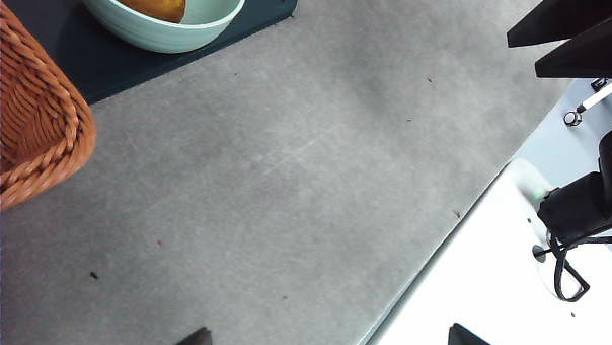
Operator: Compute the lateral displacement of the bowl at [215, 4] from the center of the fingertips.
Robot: 9.2 cm left
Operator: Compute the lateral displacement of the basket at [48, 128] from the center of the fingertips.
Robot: 15.1 cm left
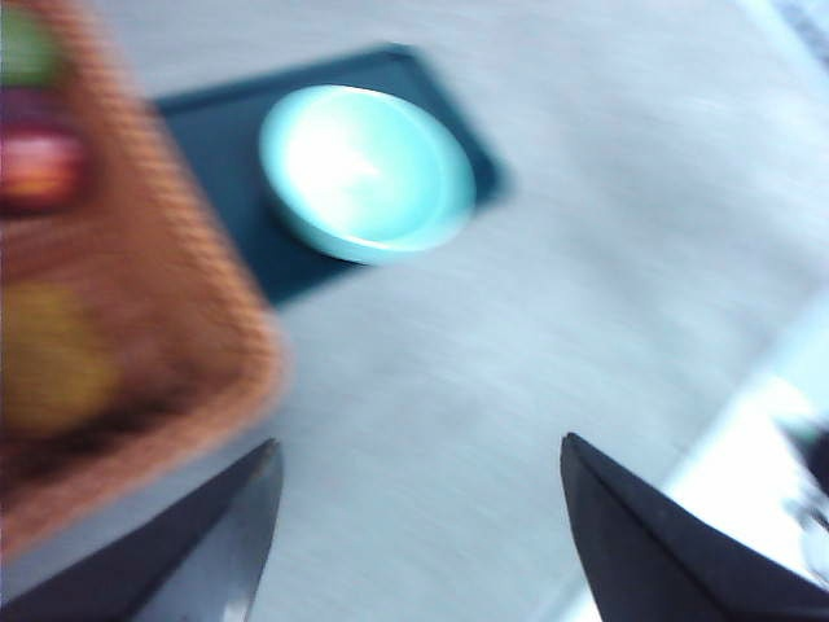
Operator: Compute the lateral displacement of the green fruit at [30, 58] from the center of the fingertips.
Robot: 20.2 cm left
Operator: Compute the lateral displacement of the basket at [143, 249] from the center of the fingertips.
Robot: 15.1 cm left
